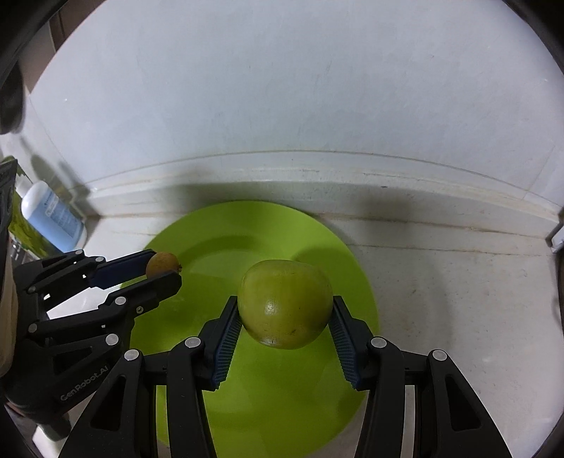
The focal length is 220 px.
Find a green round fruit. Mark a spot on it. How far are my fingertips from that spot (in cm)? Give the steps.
Where the fingertips would meet: pixel (287, 302), depth ≈ 12.9 cm
Green round fruit: pixel (284, 299), depth ≈ 9.0 cm
Ahead = object depth - fingertip depth = 9.0 - 12.9 = -3.9 cm
Right of the fingertips ≈ -0.1 cm
Down from the fingertips ≈ -1.2 cm
Straight-line distance = sqrt(ahead^2 + right^2 + down^2) = sqrt((-3.9)^2 + (-0.1)^2 + (-1.2)^2) = 4.1 cm
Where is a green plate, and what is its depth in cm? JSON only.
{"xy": [281, 403], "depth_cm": 11.4}
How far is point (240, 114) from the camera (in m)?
0.136
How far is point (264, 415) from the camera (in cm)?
11.0
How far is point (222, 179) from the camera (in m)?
0.179
